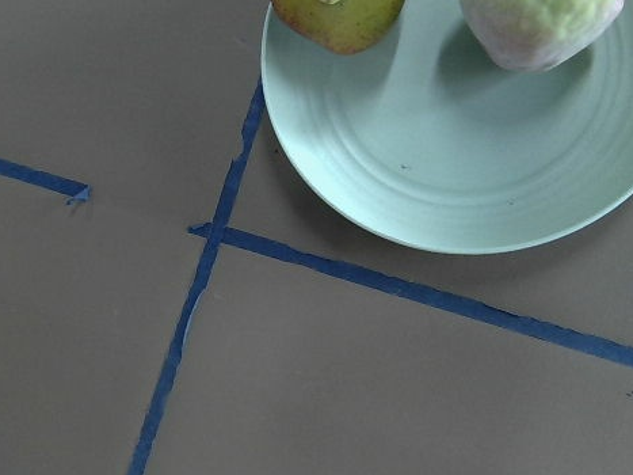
- how far away is point (129, 474) from point (522, 0)
Answer in inches. Tell me briefly.
- Around 12.9 in, point to point.
- Point (502, 122) is how far from the camera? Answer in inches. Tell me briefly.
- Depth: 13.6 in.
- Depth to point (392, 424), please. Answer in inches. Tell me briefly.
- It's about 13.4 in away.
